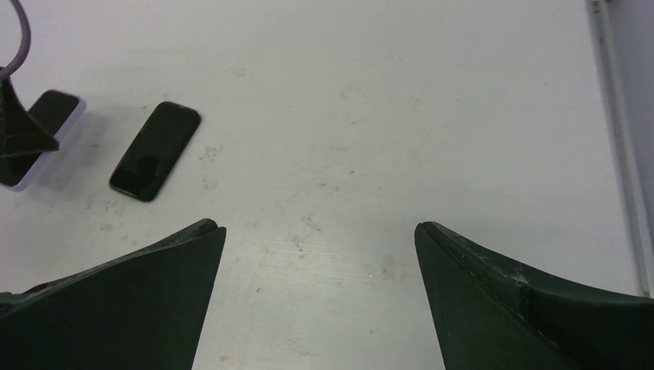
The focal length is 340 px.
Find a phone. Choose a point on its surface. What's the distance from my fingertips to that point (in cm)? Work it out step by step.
Where the fingertips would meet: pixel (317, 225), depth ≈ 14.9 cm
Phone: pixel (146, 165), depth ≈ 46.8 cm
Forward = object depth - fingertip depth = 46.8 - 14.9 = 31.9 cm
Right of the fingertips ≈ -24.8 cm
Down from the fingertips ≈ -4.5 cm
Total distance = √(forward² + right² + down²) = √(31.9² + (-24.8)² + (-4.5)²) = 40.7 cm
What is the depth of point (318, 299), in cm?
38.4
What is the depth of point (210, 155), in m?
0.474
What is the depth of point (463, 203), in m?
0.402
